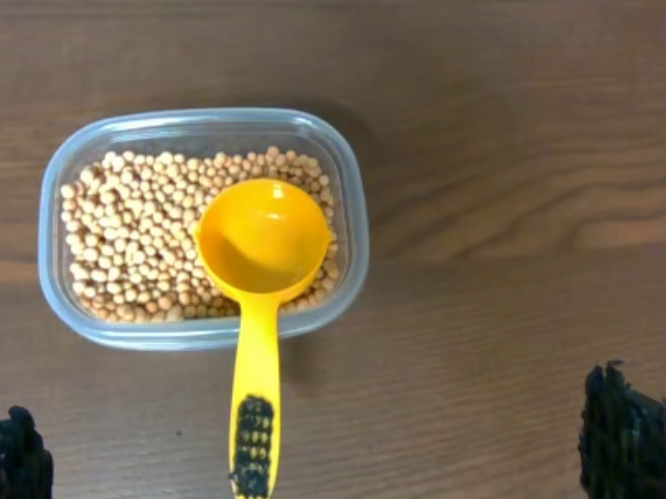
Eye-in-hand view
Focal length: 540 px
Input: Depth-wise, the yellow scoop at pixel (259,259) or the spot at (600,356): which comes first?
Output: the yellow scoop at pixel (259,259)
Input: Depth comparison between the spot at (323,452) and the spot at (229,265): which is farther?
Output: the spot at (323,452)
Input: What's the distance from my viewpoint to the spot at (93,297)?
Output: around 0.252 metres
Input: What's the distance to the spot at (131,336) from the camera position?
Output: around 0.242 metres
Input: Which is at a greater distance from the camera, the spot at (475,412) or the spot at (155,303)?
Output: the spot at (475,412)
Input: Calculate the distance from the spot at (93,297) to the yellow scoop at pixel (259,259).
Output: around 0.083 metres
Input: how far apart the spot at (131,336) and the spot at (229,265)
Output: around 0.057 metres
